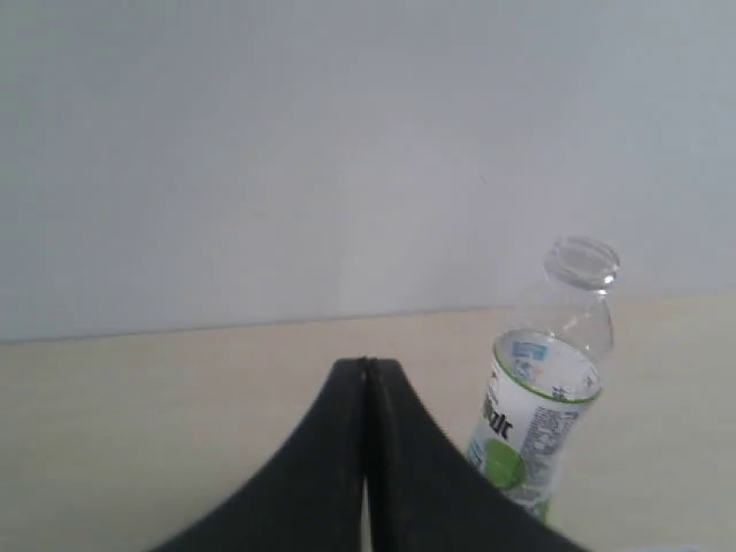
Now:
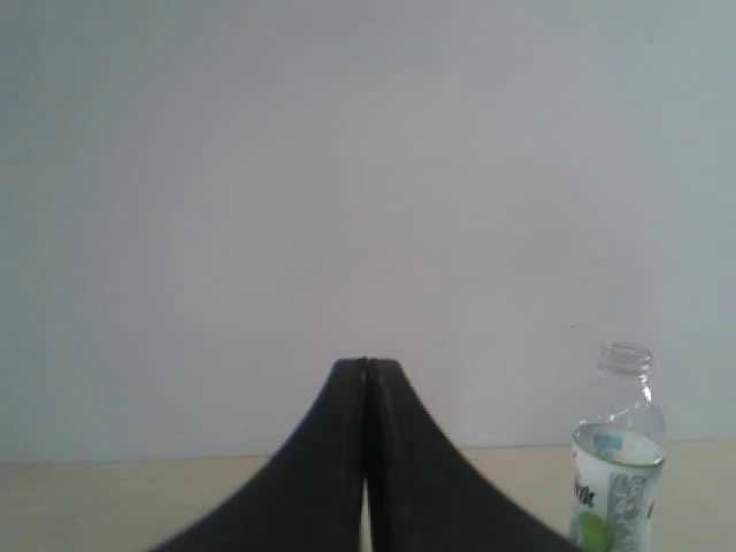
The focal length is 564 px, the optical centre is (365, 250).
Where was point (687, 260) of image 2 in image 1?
[628, 116]
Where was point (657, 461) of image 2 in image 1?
[592, 391]
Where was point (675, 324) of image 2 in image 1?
[596, 190]
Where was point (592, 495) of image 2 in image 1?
[509, 425]
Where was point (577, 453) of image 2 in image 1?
[498, 375]
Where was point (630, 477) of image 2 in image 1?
[561, 414]
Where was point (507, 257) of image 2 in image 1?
[426, 97]
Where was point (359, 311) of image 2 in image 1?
[220, 158]
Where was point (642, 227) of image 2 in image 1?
[592, 70]
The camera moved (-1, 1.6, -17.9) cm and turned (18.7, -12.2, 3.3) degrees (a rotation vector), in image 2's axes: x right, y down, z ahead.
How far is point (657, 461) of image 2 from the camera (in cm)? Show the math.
In image 1: (592, 391)
Lens distortion: small
With the camera's turn undone = (592, 391) rotated by (-18.7, 12.2, -3.3) degrees = (819, 628)
Disparity in y = 628 − 461 = 167 px
Pixels from centre = 628 − 250 = 378 px
Depth = (focal length × move down − pixels from centre × move ahead) ÷ disparity = (564 × 1.6 − 378 × (-17.9)) ÷ 167 = (902.4 − (-6766.2)) ÷ 167 = 7668.6 ÷ 167 = 45.9 cm
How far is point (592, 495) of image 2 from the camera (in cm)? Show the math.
In image 1: (509, 425)
Lens distortion: small
With the camera's turn undone = (509, 425) rotated by (-18.7, 12.2, -3.3) degrees = (709, 674)
Disparity in y = 674 − 495 = 179 px
Pixels from centre = 674 − 250 = 424 px
Depth = (focal length × move down − pixels from centre × move ahead) ÷ disparity = (564 × 1.6 − 424 × (-17.9)) ÷ 179 = (902.4 − (-7589.6)) ÷ 179 = 8492 ÷ 179 = 47.4 cm
